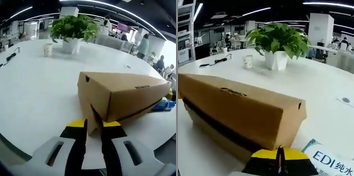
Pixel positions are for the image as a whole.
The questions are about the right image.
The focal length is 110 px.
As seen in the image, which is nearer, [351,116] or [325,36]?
[351,116]

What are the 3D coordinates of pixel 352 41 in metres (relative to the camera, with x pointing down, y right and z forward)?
(-2.896, 4.823, 4.363)

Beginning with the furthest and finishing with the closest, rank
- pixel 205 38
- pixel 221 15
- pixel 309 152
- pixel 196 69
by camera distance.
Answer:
pixel 205 38 → pixel 221 15 → pixel 196 69 → pixel 309 152

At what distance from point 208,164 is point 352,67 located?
1224mm

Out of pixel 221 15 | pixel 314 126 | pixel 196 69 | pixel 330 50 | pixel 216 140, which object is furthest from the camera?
pixel 221 15

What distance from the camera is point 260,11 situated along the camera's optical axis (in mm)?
4906

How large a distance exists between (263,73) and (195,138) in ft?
1.65

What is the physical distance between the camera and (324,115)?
30.1 cm

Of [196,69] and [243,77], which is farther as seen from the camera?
[196,69]

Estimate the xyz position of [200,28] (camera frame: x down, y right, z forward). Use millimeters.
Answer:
(-3567, -3964, 4859)

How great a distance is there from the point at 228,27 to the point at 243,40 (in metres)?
1.81

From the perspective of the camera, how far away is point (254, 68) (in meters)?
0.71

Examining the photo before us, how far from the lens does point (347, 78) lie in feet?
2.00

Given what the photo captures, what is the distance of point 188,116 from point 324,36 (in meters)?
5.83

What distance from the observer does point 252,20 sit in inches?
234.03

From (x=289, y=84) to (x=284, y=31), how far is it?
0.31 metres

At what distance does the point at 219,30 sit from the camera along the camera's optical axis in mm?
5550

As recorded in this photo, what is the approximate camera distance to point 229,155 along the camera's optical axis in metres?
0.20

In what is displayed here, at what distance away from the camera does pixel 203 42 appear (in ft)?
17.43

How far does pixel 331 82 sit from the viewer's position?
0.53 m

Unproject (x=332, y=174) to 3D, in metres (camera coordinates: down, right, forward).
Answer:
(0.120, 0.089, 0.092)

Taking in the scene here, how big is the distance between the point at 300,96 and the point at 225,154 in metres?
0.33

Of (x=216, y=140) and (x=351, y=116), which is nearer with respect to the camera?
(x=216, y=140)
